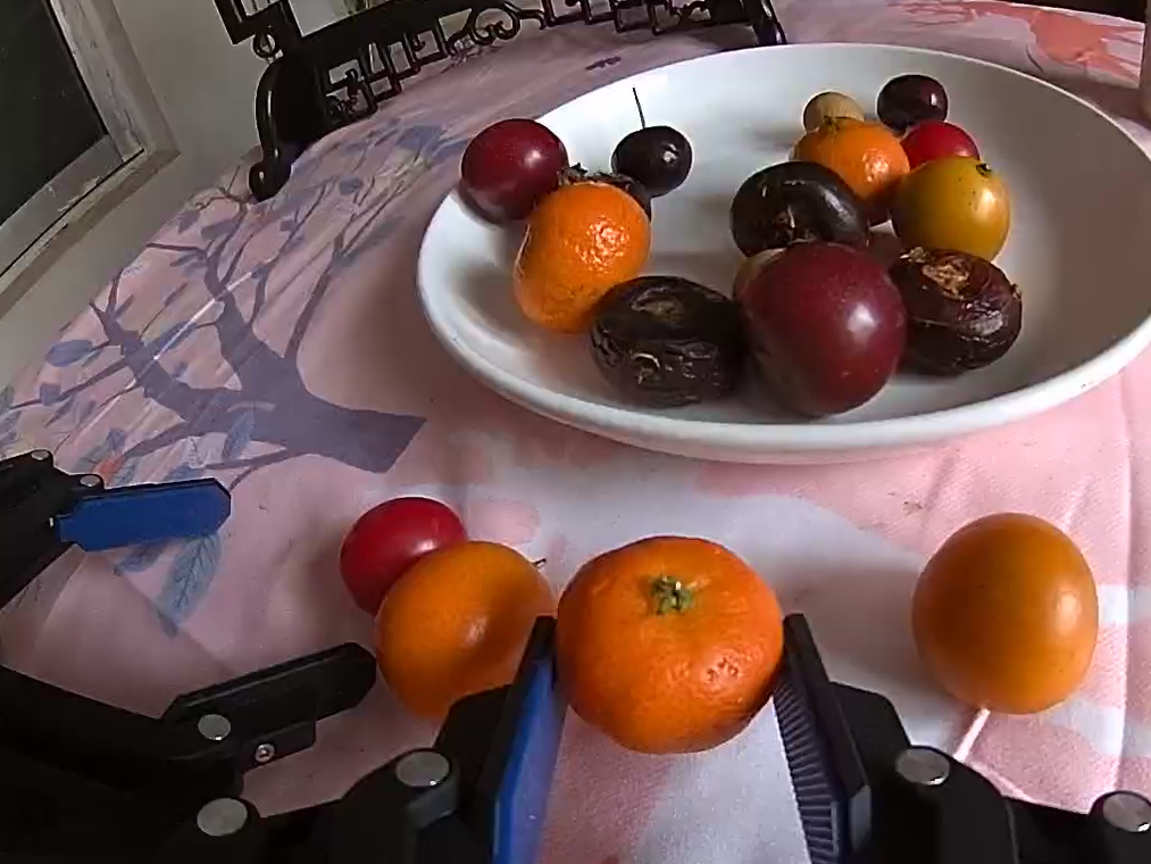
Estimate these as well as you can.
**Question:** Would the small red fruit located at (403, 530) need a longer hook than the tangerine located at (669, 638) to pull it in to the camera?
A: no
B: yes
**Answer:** B

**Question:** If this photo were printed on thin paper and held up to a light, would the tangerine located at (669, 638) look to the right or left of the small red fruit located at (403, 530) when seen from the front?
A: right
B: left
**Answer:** A

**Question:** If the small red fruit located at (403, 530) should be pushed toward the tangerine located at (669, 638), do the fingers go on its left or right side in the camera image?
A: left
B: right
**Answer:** A

